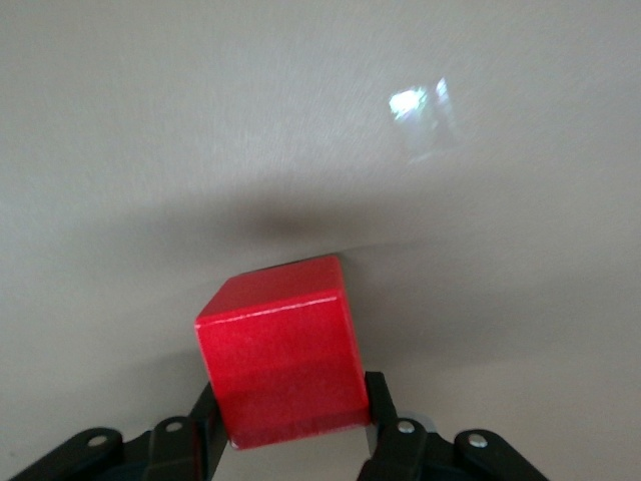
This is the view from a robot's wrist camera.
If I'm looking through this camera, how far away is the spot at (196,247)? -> about 0.17 m
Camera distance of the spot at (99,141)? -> about 0.16 m
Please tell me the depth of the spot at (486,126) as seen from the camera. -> about 0.17 m
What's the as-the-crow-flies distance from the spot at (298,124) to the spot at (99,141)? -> about 0.08 m
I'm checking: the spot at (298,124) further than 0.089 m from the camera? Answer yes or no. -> yes
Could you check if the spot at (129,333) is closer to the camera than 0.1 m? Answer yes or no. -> no
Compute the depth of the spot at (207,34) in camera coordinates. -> about 0.16 m
